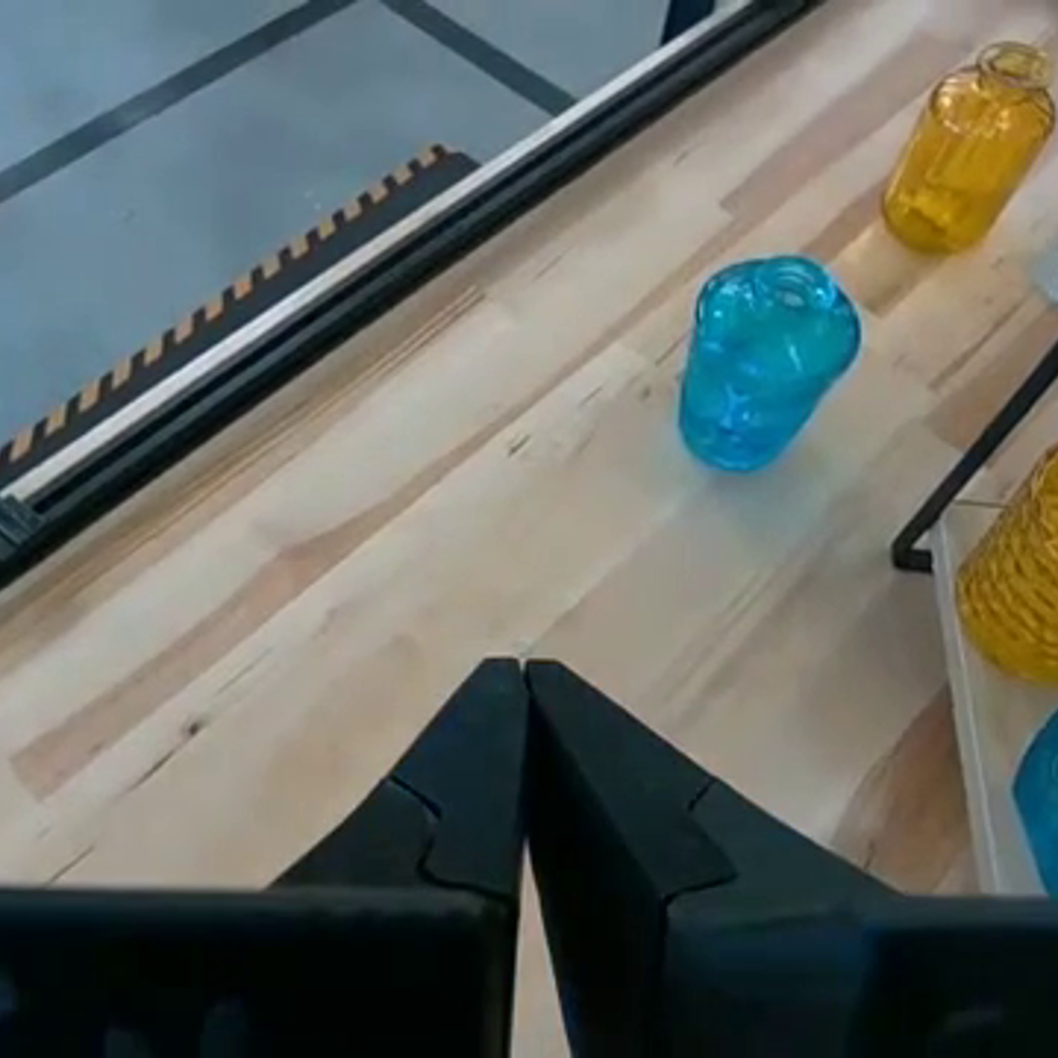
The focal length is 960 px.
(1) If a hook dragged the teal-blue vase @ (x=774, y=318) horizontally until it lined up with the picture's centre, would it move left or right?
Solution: left
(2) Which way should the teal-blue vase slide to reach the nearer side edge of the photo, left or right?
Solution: right
